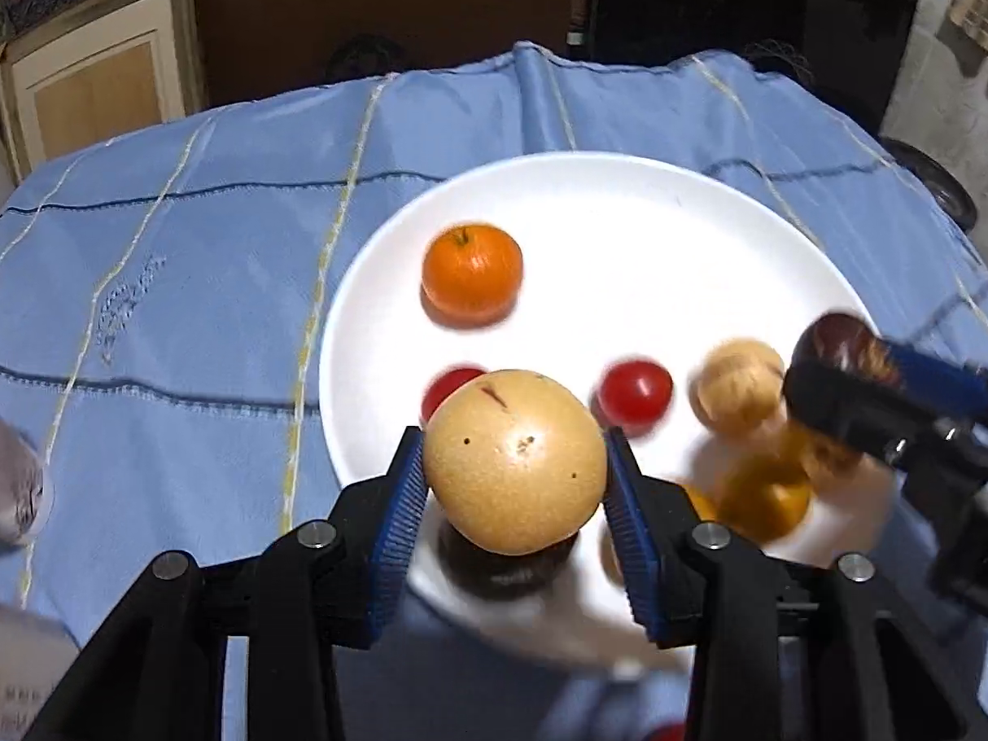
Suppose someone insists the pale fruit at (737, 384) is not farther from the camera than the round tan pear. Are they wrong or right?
wrong

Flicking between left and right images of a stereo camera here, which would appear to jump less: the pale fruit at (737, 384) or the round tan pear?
the pale fruit

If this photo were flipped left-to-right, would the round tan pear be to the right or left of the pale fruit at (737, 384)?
right

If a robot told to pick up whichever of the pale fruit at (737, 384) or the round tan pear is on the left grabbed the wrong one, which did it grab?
the pale fruit

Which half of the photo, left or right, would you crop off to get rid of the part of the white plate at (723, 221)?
right

